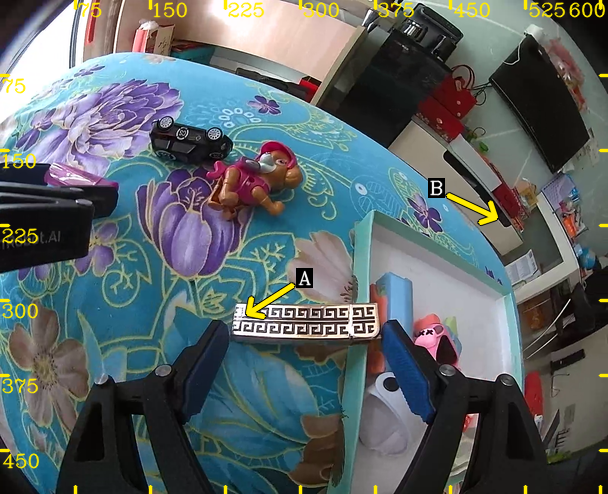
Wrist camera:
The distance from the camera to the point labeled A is 12.4 cm.
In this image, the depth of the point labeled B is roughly 115.4 cm.
